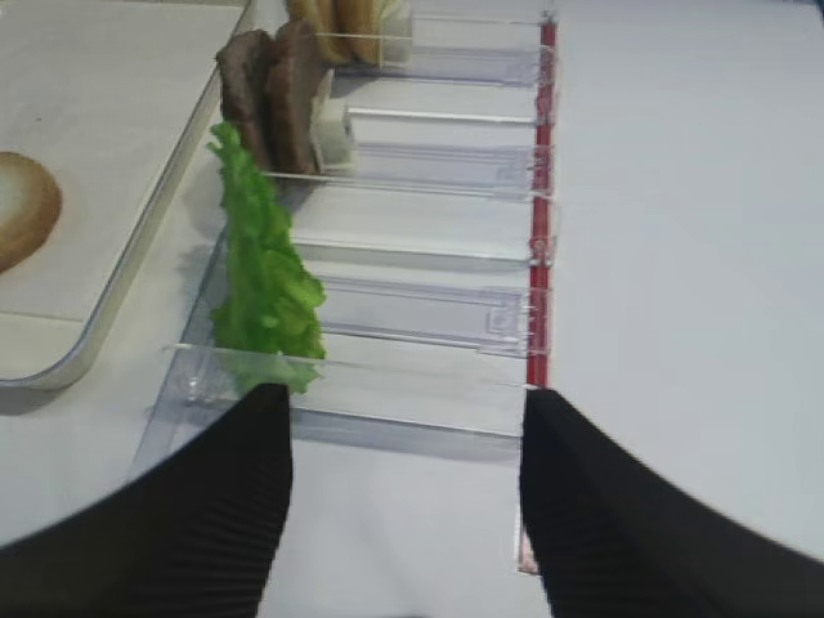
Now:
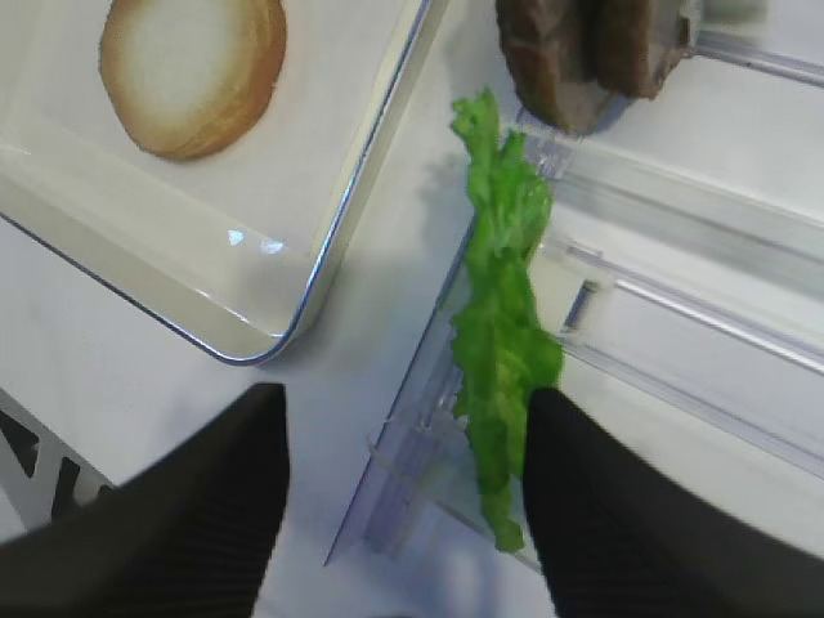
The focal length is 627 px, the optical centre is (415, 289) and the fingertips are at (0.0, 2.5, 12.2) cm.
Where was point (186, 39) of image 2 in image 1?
out of view
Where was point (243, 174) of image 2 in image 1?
[22, 283]
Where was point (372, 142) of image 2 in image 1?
[142, 227]
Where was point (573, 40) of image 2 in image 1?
[260, 126]
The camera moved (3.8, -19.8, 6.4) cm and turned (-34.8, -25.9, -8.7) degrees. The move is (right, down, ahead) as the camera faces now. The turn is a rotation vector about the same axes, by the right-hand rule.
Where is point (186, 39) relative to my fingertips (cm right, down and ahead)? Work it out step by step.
Match in image 1: out of view, so can't triangulate
Depth by eye ≈ 27.3 cm
Right of the camera = (x − centre x) × depth ÷ focal length = (186 − 415) × 27.3 ÷ 627 = -10.0 cm
Down from the camera = (y − centre y) × depth ÷ focal length = (39 − 289) × 27.3 ÷ 627 = -10.9 cm
From the fingertips = (right, down, depth) − fingertips = (-10.0, -10.9, 27.3) − (0.0, 2.5, 12.2) = (-10.0, -13.4, 15.1) cm
Would closing now pinch that exact spot? no
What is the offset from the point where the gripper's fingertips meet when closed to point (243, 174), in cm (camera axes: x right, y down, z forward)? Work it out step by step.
Match in image 1: (22, 283)
Lens distortion: small
With the camera's turn undone = (22, 283) rotated by (34.8, 25.9, 8.7) degrees = (345, -167)
Disparity in y = -167 − 174 = -341 px
Pixels from centre = -167 − 289 = -456 px
Depth = (focal length × move down − pixels from centre × move ahead) ÷ disparity = (627 × (-19.8) − (-456) × 6.4) ÷ (-341) = (-12414.6 − (-2918.4)) ÷ (-341) = -9496.2 ÷ (-341) = 27.8 cm
Right of the camera = (x − centre x) × depth ÷ focal length = (243 − 415) × 27.8 ÷ 627 = -7.6 cm
Down from the camera = (y − centre y) × depth ÷ focal length = (174 − 289) × 27.8 ÷ 627 = -5.1 cm
From the fingertips = (right, down, depth) − fingertips = (-7.6, -5.1, 27.8) − (0.0, 2.5, 12.2) = (-7.6, -7.6, 15.6) cm
Would closing now pinch that exact spot? no
